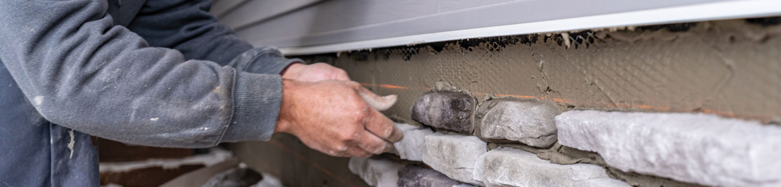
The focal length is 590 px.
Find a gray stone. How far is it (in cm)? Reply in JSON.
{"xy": [517, 121], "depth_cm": 85.1}
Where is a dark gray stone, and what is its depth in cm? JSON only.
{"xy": [445, 110], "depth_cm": 103.5}
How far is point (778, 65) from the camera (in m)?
0.579
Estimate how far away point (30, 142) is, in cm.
95.5
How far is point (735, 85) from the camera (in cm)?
61.5
